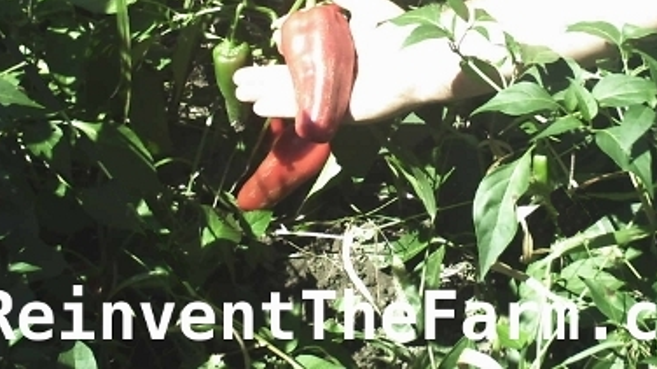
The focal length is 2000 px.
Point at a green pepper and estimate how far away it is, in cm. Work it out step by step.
Pixel: (226, 77)
Edges: (228, 39), (235, 130)
Apparent size = √((235 - 228)² + (130 - 39)²) = 91 px
True size ≈ 7.7 cm
Distance = focal length × true size / apparent size = 2000 × 7.7 / 91 = 169.2 cm
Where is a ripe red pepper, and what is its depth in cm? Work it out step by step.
Pixel: (318, 69)
Edges: (317, 6), (322, 140)
Apparent size = √((322 - 317)² + (140 - 6)²) = 134 px
True size ≈ 10.9 cm
Distance = focal length × true size / apparent size = 2000 × 10.9 / 134 = 162.7 cm
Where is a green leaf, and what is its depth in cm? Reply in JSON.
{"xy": [121, 20], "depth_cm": 162.5}
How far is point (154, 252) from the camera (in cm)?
170.5
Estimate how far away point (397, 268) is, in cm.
178.0
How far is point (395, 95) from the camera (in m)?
1.639
